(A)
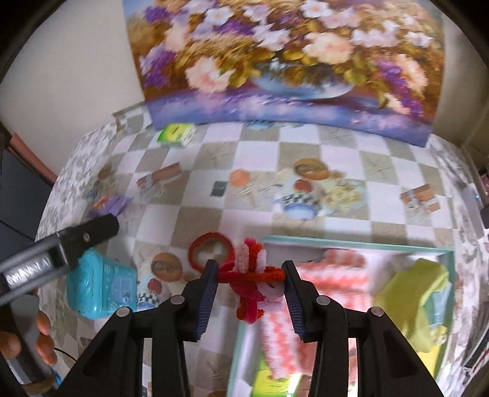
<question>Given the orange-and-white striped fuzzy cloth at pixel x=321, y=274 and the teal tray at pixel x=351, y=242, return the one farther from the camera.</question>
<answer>the teal tray</answer>
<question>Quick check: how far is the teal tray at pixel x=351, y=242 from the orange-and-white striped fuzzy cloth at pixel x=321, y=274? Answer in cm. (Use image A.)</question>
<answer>6.4 cm</answer>
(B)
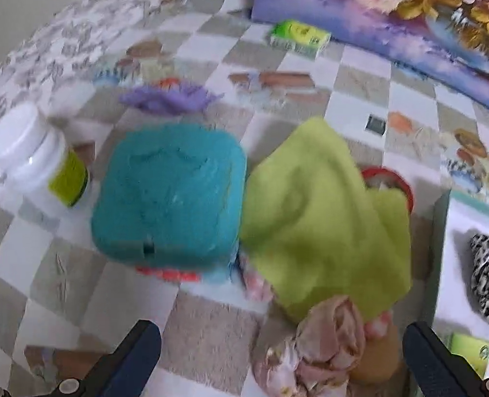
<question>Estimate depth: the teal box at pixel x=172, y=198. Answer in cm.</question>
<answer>14.8 cm</answer>
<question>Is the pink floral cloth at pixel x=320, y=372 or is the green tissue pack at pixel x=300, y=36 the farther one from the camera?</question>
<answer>the green tissue pack</answer>
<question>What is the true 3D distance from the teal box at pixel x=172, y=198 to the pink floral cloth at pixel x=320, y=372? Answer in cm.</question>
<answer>13.7 cm</answer>
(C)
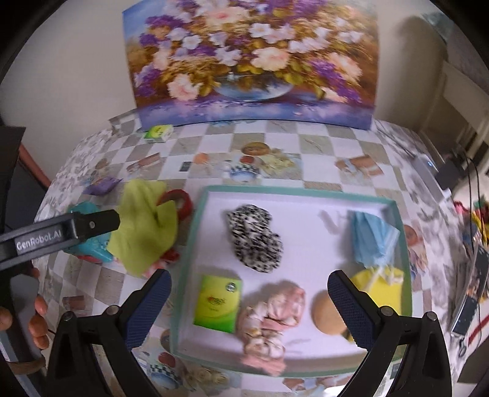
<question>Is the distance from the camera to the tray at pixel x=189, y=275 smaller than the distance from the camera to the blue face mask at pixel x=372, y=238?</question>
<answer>nope</answer>
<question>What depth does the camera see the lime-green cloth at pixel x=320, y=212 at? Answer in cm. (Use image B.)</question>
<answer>18.5 cm</answer>
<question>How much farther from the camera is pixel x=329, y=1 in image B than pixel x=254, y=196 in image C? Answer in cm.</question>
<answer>5.3 cm</answer>
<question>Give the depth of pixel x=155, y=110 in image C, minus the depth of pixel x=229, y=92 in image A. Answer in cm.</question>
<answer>11.3 cm</answer>
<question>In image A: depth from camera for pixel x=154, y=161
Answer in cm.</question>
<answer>31.6 cm</answer>
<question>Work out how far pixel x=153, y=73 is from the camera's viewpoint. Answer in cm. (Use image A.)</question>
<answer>25.1 cm</answer>
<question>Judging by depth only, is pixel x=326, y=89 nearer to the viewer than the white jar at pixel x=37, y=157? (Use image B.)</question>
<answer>nope</answer>
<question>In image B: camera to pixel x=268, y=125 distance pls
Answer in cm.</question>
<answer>28.5 cm</answer>
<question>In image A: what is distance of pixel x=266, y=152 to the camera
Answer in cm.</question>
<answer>28.1 cm</answer>
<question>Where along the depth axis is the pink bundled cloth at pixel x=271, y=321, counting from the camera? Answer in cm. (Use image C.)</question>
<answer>17.7 cm</answer>
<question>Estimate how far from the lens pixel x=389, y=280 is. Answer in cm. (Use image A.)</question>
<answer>17.7 cm</answer>
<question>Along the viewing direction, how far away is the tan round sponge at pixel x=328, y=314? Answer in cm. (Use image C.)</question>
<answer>18.0 cm</answer>
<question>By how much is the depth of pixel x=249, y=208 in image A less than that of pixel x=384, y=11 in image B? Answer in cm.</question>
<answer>6.1 cm</answer>
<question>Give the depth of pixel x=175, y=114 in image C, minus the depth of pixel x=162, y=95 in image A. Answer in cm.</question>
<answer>10.6 cm</answer>
